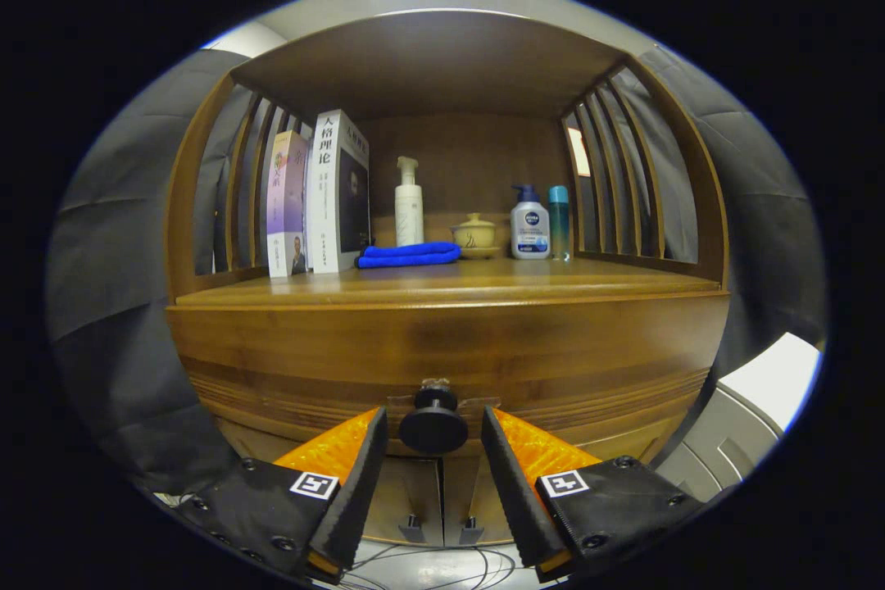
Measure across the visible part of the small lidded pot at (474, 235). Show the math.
True size ≈ 7.0 cm
Opposite edges: (452, 240), (496, 233)
Size in pixels = √((496 − 452)² + (240 − 233)²) = 45 px
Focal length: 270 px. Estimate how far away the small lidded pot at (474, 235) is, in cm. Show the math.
Distance from the camera = focal length × true size ÷ size in pixels = 270 × 7.0 ÷ 45 = 42.0 cm
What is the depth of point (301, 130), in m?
0.37
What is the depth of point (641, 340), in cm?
16.1
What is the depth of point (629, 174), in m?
0.25
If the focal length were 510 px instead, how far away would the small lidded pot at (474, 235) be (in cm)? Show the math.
Distance from the camera = focal length × true size ÷ size in pixels = 510 × 7.0 ÷ 45 = 79.3 cm
